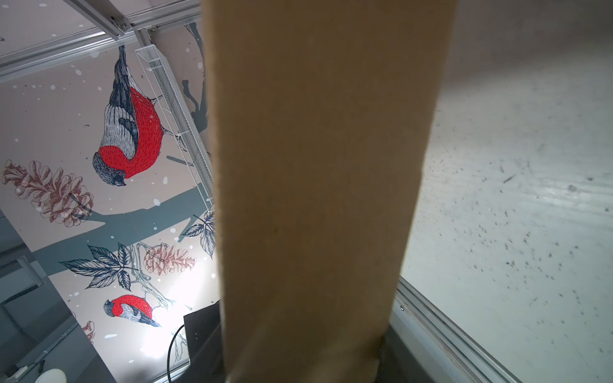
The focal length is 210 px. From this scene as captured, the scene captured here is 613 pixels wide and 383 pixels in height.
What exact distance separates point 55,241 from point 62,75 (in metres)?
0.48

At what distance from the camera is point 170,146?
0.71 m

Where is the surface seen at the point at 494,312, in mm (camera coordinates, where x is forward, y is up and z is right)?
(212, -114, 186)

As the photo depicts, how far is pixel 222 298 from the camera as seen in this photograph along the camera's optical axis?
0.197 feet

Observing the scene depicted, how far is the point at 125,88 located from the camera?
0.66 metres

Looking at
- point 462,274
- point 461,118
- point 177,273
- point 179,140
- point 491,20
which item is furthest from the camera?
point 177,273

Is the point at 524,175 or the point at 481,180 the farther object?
the point at 481,180

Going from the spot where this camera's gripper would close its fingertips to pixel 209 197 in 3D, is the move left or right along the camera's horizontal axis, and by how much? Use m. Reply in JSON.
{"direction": "left", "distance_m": 0.329}

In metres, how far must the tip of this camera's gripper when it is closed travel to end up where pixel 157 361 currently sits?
1.12

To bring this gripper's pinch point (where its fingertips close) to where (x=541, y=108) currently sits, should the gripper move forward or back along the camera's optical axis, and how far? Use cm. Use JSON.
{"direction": "forward", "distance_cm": 2.8}

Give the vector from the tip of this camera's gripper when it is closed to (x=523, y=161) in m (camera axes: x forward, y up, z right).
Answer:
(0.045, 0.067, 0.143)

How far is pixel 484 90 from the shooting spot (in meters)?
0.15

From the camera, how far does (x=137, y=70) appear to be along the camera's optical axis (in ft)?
2.15

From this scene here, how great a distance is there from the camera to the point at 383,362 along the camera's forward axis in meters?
0.07

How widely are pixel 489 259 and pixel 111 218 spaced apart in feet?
3.13

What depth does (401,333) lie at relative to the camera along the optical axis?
0.241 ft

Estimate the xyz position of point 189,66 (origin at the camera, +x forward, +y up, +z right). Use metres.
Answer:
(0.687, 0.364, -0.370)

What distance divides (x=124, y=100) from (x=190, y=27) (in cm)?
29.3

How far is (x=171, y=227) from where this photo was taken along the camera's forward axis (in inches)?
29.42

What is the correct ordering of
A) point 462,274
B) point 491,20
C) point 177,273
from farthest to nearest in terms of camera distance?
point 177,273
point 462,274
point 491,20

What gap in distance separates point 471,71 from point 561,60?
4.7 centimetres

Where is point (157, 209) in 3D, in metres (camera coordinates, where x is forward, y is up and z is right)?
(0.730, -0.066, -0.502)

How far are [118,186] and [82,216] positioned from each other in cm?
14.3

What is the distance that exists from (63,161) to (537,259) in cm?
104.7

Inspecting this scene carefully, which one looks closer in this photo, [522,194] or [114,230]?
[522,194]

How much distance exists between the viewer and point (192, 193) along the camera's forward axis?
741 mm

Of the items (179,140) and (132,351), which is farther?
(132,351)
